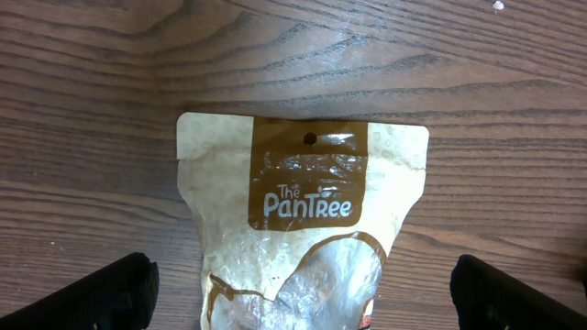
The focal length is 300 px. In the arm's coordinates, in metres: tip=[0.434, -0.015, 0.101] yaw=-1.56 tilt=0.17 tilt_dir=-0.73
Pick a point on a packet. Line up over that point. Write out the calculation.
Packet: at (300, 189)
Where the gripper would land: (276, 180)
Error right in the image ≈ 0.013 m
Error up in the image ≈ -0.006 m
Image right, in the arm's axes = (cos(yaw), sin(yaw)) = (cos(-1.56), sin(-1.56)) = (0.011, -1.000)
Image up, in the arm's axes = (-sin(yaw), cos(yaw)) = (1.000, 0.011)
Move = error right × image right + error up × image up = 0.013 × (0.011, -1.000) + (-0.006) × (1.000, 0.011) = (-0.006, -0.013) m
Goal = tip + move = (0.434, -0.015) + (-0.006, -0.013) = (0.428, -0.028) m
Length of the move = √((-0.006)² + (-0.013)²) = 0.014 m
Lined up before the move (within 0.02 m)? 0.014 < 0.02, so yes
